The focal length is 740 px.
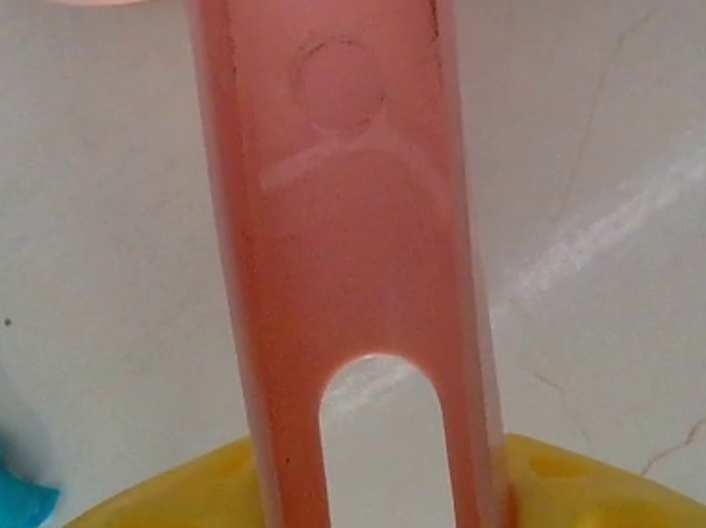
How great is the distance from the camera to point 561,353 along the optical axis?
0.137 metres

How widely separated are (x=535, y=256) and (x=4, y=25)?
9.7 centimetres

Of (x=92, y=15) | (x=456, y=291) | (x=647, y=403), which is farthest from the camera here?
(x=647, y=403)

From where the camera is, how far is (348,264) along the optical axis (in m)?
0.079

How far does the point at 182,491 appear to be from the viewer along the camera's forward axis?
0.257ft

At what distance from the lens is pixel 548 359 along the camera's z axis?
138 mm

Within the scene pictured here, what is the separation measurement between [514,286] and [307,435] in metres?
0.066

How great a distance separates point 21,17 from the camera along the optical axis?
11.8cm

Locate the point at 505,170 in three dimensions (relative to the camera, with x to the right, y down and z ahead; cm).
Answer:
(2.7, -1.6, 12.6)

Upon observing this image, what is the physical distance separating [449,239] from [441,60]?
1.8cm

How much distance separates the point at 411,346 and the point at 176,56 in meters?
0.069

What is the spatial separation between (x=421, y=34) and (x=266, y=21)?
0.017m

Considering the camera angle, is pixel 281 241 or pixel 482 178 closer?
pixel 281 241

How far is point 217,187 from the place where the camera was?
7.4 centimetres

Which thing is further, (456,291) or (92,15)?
(92,15)

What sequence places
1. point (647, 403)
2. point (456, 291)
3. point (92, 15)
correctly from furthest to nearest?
point (647, 403) > point (92, 15) > point (456, 291)

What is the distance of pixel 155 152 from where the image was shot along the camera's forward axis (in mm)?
125

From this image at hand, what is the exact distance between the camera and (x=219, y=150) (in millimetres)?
74

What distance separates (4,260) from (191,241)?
0.033 m

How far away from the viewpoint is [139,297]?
0.133 metres

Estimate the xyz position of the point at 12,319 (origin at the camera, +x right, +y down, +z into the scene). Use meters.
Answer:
(-0.061, 0.010, 0.135)

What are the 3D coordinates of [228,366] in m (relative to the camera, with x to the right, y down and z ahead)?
(-0.023, 0.019, 0.138)

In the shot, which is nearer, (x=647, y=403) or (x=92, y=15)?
(x=92, y=15)
